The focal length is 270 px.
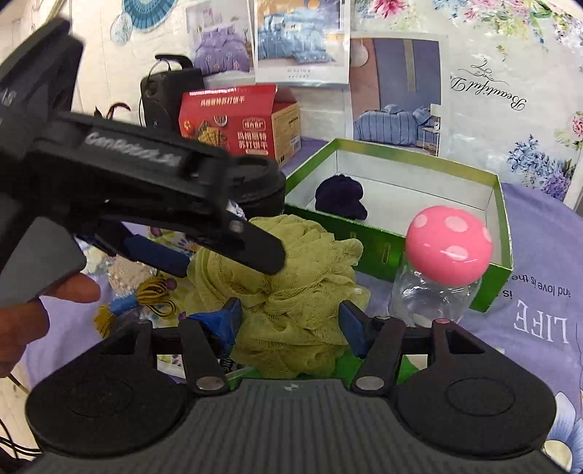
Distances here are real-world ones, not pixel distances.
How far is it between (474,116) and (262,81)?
41.7 centimetres

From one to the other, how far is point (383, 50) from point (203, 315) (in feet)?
1.534

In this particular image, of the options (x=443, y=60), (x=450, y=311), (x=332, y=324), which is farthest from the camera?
(x=443, y=60)

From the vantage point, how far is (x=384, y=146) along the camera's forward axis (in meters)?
0.393

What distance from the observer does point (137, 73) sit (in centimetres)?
63.6

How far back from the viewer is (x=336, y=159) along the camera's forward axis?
1.486 ft

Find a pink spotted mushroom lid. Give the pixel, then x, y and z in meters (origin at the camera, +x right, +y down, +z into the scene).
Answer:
[448,244], at (0.096, 0.004, 0.146)

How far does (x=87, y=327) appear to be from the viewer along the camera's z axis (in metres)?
0.230

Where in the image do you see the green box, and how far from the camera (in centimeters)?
(499, 204), 27.6 centimeters

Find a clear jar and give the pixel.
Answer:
[430,299]

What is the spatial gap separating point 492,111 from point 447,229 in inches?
14.25

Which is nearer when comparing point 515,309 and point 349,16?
point 515,309

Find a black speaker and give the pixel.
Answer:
(164, 95)

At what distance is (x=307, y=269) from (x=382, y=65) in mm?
415

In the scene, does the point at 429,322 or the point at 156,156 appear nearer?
the point at 156,156

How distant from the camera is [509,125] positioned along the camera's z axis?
0.323 m

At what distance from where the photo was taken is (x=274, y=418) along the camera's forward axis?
45 millimetres

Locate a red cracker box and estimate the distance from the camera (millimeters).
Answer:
(233, 124), 464 millimeters

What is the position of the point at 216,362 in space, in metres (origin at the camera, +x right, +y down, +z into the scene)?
(-0.020, 0.034, 0.066)

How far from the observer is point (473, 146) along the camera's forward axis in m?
0.384

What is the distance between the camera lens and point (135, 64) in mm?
618

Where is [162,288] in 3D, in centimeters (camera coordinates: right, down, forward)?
(-11.1, 4.4, 21.1)
